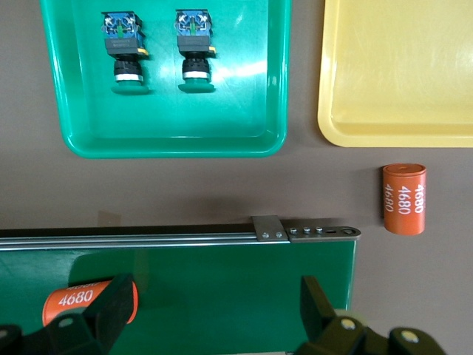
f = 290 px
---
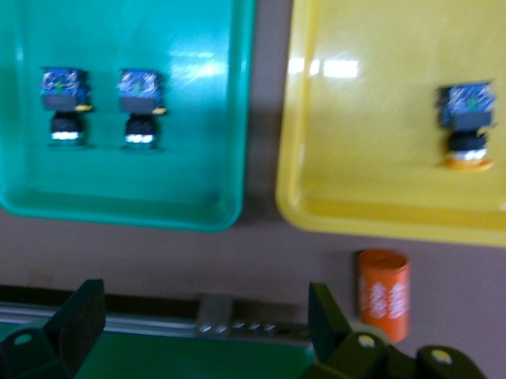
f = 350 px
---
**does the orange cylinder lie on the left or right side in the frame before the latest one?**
right

